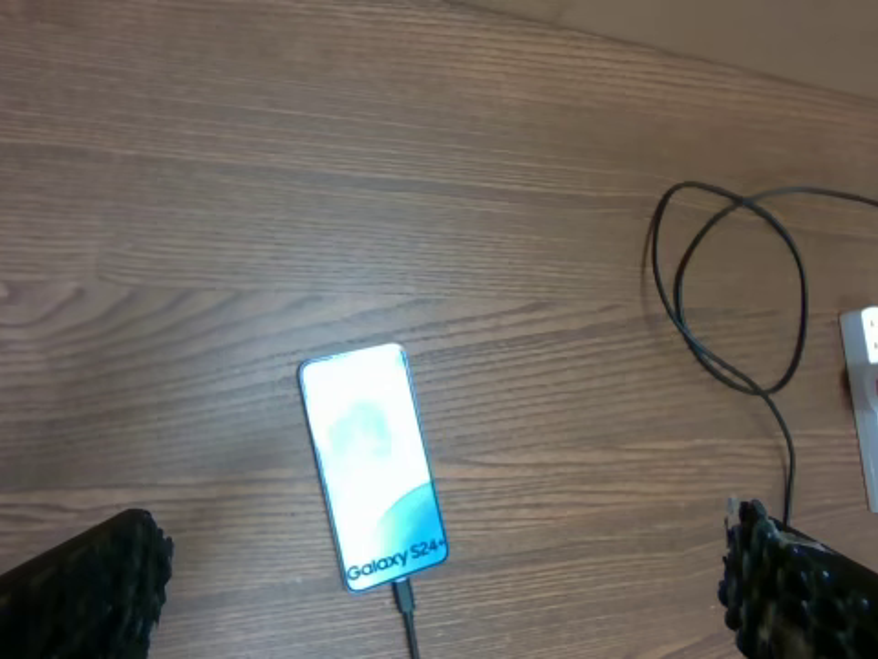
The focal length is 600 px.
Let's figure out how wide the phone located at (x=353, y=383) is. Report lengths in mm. ~76 mm
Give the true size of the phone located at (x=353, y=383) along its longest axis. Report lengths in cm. ~15.6 cm
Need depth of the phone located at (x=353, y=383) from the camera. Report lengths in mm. ~412 mm
